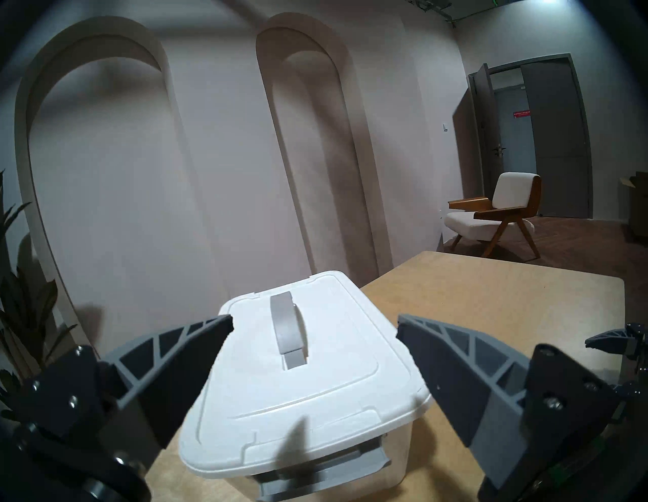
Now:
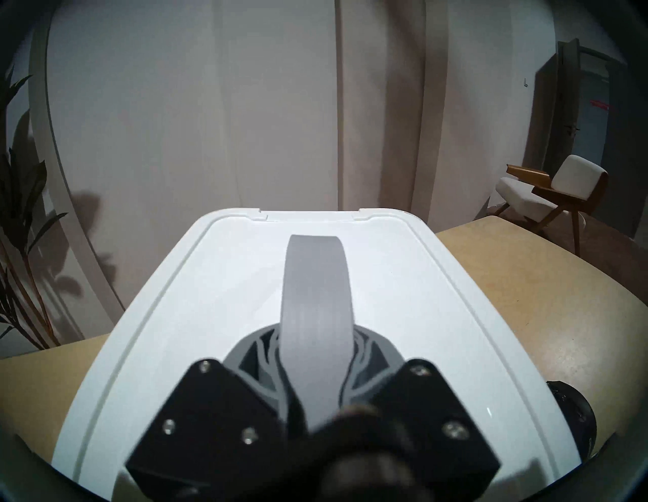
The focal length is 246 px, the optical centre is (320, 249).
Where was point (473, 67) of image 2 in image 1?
[393, 135]
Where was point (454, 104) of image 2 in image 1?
[385, 169]
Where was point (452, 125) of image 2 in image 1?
[388, 186]
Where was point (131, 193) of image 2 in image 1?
[129, 301]
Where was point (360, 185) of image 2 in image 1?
[327, 254]
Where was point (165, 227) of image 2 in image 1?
[162, 326]
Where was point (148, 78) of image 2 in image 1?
[132, 200]
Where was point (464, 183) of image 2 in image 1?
[414, 228]
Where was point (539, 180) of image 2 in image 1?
[480, 205]
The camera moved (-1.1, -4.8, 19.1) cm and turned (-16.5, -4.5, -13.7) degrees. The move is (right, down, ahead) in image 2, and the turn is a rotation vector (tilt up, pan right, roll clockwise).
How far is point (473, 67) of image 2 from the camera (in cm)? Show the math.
In image 1: (393, 135)
Lens distortion: too large to triangulate
Depth by eye: about 144.4 cm
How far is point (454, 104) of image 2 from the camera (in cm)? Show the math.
In image 1: (385, 169)
Lens distortion: too large to triangulate
Depth by eye: about 150.8 cm
